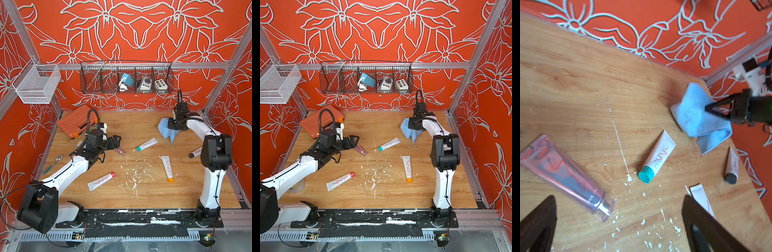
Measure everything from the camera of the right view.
### Is the teal tube at <658, 157> set back farther from the camera than the spot at pixel <609, 23>?
Nope.

### Camera distance of the pink tube at <565, 174>?
Close to 7.7 inches.

### Work out how much farther the spot at pixel <566, 71> lies from the camera than the spot at pixel <520, 72> does.
Estimated 2.6 inches.

### Could you estimate how far the spot at pixel <727, 215> is from the camera?
Its depth is about 17.8 inches.

